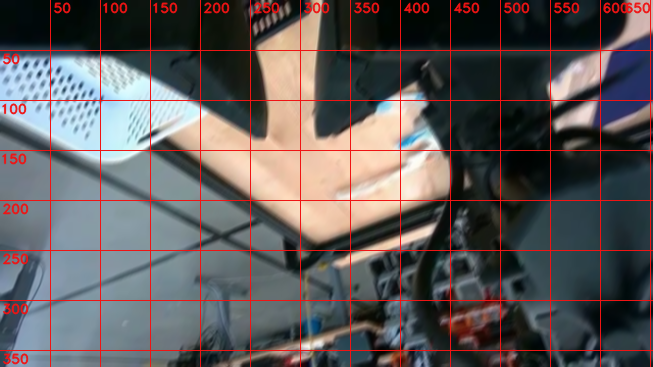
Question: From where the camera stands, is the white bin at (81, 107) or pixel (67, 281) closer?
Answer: white bin at (81, 107)

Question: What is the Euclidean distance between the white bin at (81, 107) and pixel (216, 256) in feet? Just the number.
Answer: 8.2

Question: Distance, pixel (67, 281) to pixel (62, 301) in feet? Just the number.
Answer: 1.4

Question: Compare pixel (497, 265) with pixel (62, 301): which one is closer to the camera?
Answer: pixel (497, 265)

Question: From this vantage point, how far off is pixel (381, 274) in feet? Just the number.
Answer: 7.7

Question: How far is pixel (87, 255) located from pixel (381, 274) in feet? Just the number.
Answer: 6.8

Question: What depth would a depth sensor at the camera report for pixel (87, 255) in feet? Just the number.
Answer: 7.5

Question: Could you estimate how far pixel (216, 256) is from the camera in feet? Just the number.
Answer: 8.7

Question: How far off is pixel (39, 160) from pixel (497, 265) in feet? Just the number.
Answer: 6.4

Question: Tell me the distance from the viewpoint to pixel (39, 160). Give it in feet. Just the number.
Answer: 5.0

